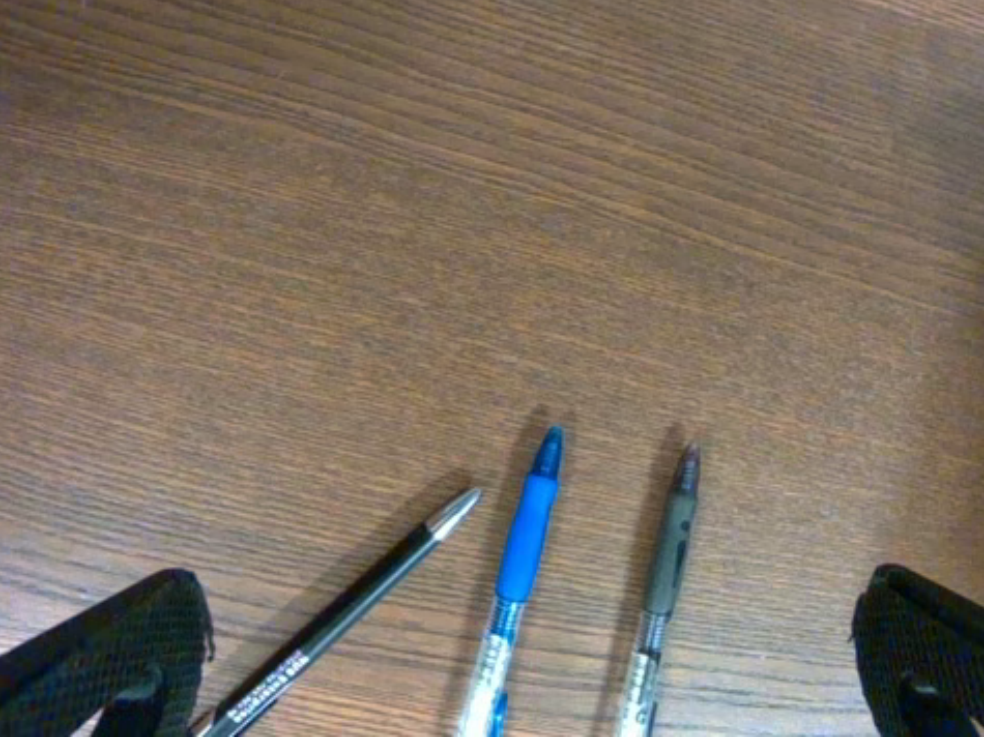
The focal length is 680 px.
Input: Suppose the black pen located at x=243, y=706 were carried across to the other side of the gripper. Would the gripper then be to the left of it, as the camera sees it?
[1] no
[2] yes
Output: 2
Input: Put a dot at the midpoint of the blue pen located at x=487, y=696 and the black pen located at x=243, y=706: is the black pen located at x=243, y=706 to the dot's left or right?
[1] right
[2] left
Output: 2
